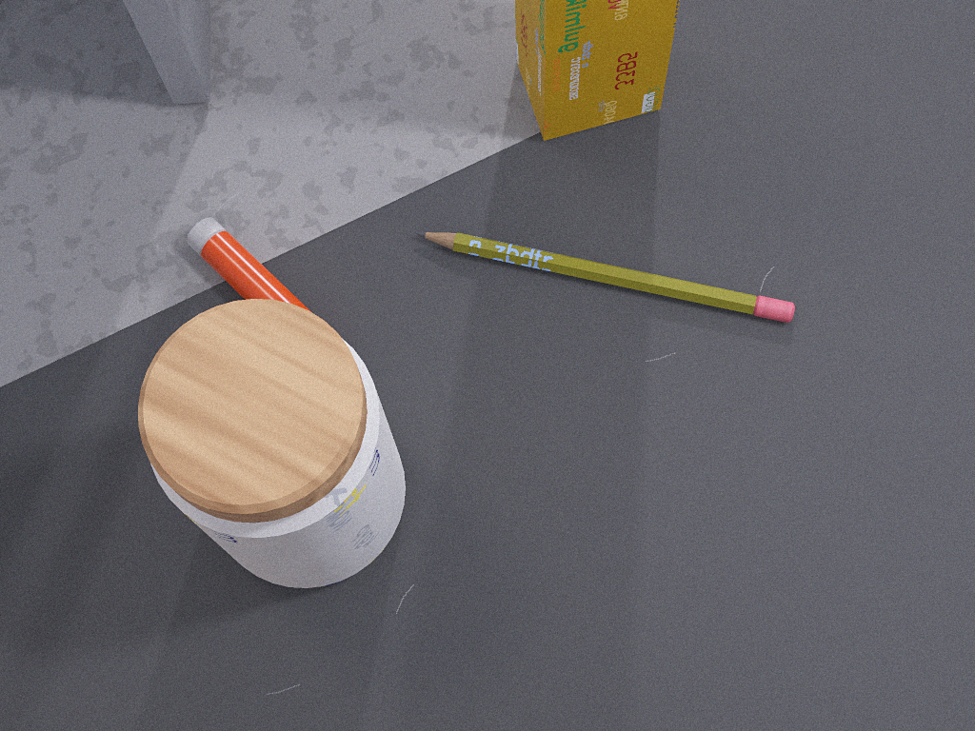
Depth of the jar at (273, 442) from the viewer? roughly 35.8 centimeters
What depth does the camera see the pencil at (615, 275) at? roughly 48.0 centimeters
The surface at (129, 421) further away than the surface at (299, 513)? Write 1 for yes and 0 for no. 1
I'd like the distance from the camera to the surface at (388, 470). roughly 40.9 centimeters
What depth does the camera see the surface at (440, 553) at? roughly 45.6 centimeters
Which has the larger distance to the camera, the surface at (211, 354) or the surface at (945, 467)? the surface at (945, 467)
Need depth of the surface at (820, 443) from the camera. roughly 46.4 centimeters
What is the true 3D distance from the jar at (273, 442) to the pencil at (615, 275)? roughly 16.9 centimeters
